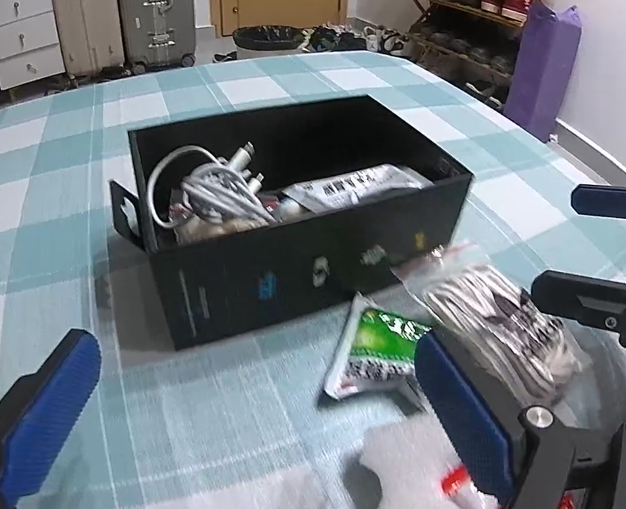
(1) I need to know which of the spot at pixel (229, 32) and the spot at pixel (591, 168) is farther from the camera. Answer in a sentence.
Solution: Of the pair the spot at pixel (229, 32) and the spot at pixel (591, 168), the one farther out is the spot at pixel (229, 32).
(2) Distance of the spot at pixel (222, 332) from camera < 10cm? Yes or no?
Solution: No
(3) Tell me: the spot at pixel (199, 159) or the spot at pixel (475, 412), which is nearer the camera? Answer in a sentence.
Solution: Between the spot at pixel (199, 159) and the spot at pixel (475, 412), the lens is nearest to the spot at pixel (475, 412).
(4) Find the depth of the spot at pixel (206, 131). Answer in a sentence.
Solution: From the lens, the spot at pixel (206, 131) is about 24.5cm away.
(5) What depth does the camera see the spot at pixel (327, 352) at? Answer in a sentence.
Solution: Seen from the camera, the spot at pixel (327, 352) lies at a depth of 21.0cm.
(6) Between the spot at pixel (206, 131) and the spot at pixel (327, 352), what's the distance? Answer in a sentence.
Solution: The distance of the spot at pixel (206, 131) from the spot at pixel (327, 352) is about 15.6cm.
(7) How far apart, point to point, are the spot at pixel (222, 332) and the spot at pixel (591, 168)? Reply in plain English.
Solution: Straight-line distance, the spot at pixel (222, 332) to the spot at pixel (591, 168): 163.6cm.
